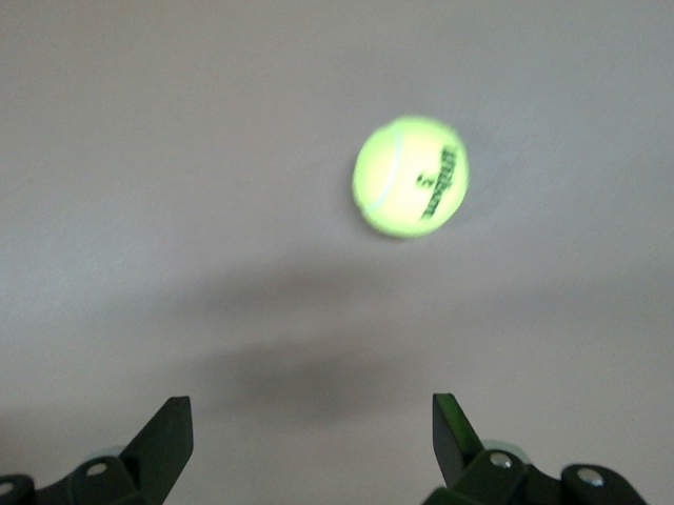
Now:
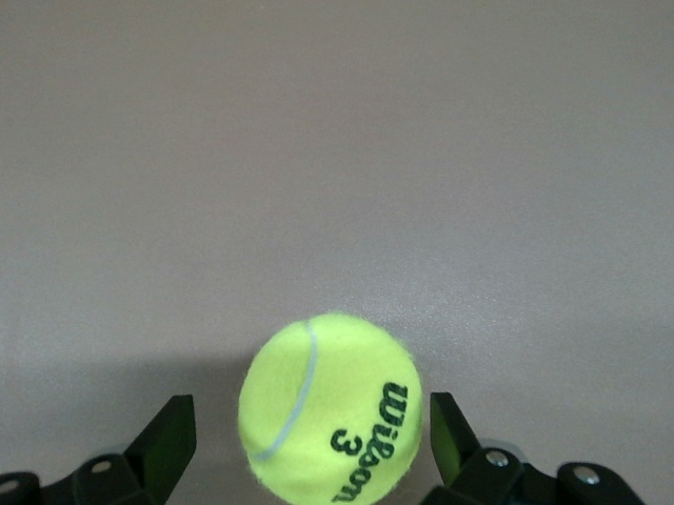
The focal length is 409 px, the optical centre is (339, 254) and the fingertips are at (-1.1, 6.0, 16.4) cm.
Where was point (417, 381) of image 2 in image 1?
[463, 153]
